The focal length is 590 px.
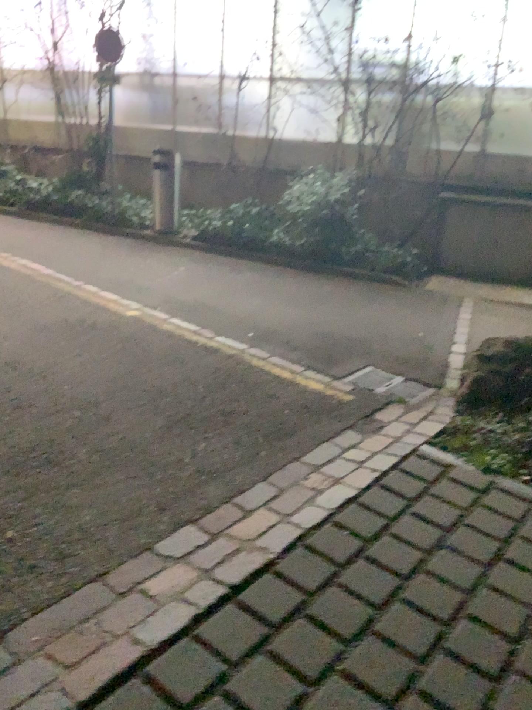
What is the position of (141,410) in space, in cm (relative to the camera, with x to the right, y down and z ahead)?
(-67, 34, 323)

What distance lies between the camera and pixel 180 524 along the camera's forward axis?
2342 mm

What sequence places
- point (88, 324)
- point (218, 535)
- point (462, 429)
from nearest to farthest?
point (218, 535) < point (462, 429) < point (88, 324)

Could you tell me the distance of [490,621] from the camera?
1979 millimetres

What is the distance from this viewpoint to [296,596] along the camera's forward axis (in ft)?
6.51

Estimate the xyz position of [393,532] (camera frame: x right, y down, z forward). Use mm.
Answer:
(516, 742, 2379)

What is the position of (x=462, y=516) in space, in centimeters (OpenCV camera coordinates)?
(84, 72, 253)

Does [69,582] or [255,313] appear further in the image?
[255,313]

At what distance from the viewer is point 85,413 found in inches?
123

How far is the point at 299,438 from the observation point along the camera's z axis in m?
3.12

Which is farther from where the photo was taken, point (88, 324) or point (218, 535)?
point (88, 324)

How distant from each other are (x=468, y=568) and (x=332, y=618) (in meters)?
0.63

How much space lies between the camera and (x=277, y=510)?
248 centimetres

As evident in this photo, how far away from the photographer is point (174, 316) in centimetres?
482

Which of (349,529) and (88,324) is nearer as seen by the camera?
(349,529)

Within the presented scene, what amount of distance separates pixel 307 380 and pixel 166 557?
1.91 m

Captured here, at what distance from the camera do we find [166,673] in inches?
64.6

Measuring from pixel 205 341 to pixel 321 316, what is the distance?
43.4 inches

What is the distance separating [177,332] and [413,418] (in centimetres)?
191

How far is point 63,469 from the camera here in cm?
264

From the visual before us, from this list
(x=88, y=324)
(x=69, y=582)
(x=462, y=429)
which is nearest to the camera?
(x=69, y=582)

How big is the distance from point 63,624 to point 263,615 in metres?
0.61

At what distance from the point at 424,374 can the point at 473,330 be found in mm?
1030
